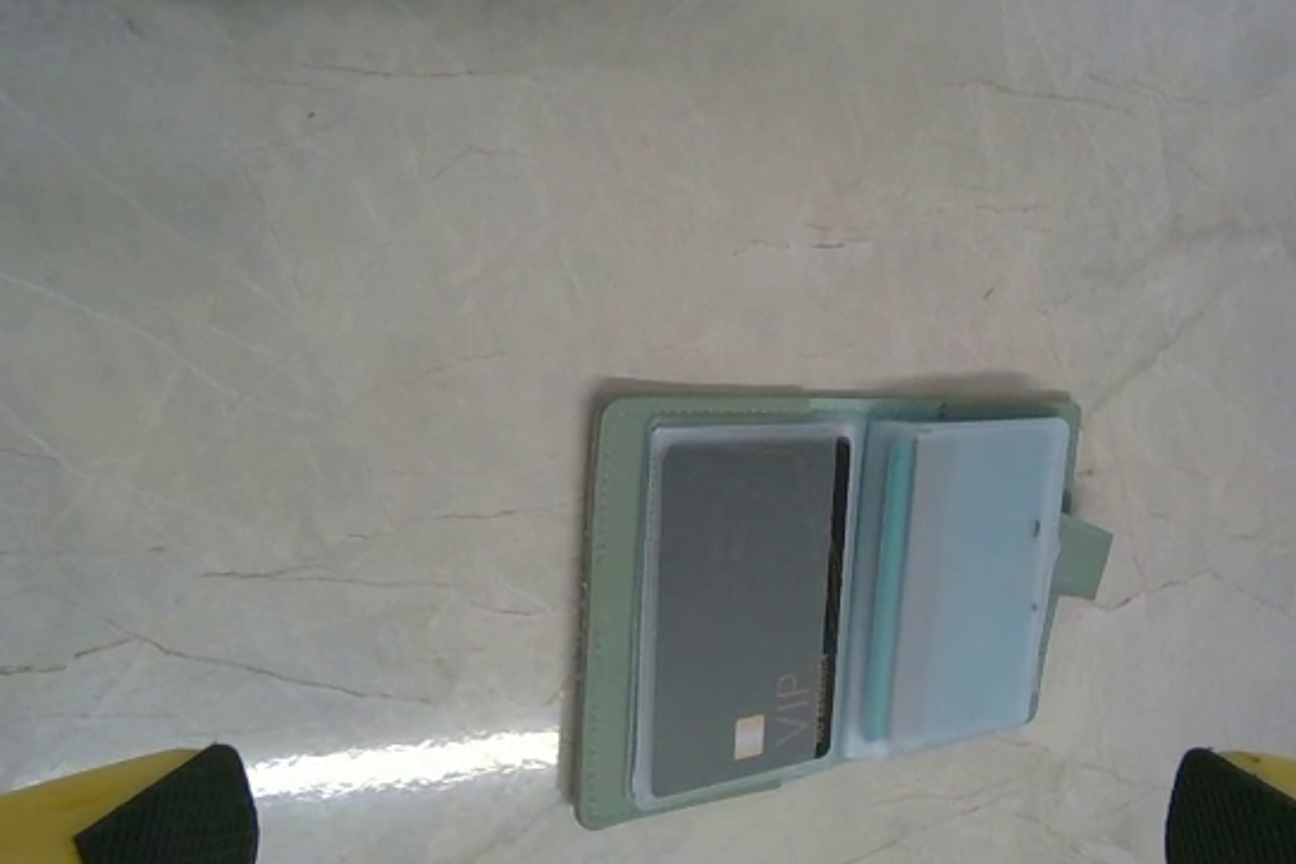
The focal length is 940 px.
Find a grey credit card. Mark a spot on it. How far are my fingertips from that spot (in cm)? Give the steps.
Where the fingertips would meet: pixel (710, 801), depth ~ 9.3 cm
Grey credit card: pixel (750, 504), depth ~ 22.7 cm
Forward = object depth - fingertip depth = 22.7 - 9.3 = 13.4 cm
Right of the fingertips ~ 1.1 cm
Down from the fingertips ~ -2.1 cm
Distance = sqrt(forward**2 + right**2 + down**2) = sqrt(13.4**2 + 1.1**2 + (-2.1)**2) = 13.6 cm
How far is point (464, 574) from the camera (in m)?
0.203
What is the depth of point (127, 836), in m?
0.074
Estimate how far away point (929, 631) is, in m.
0.255
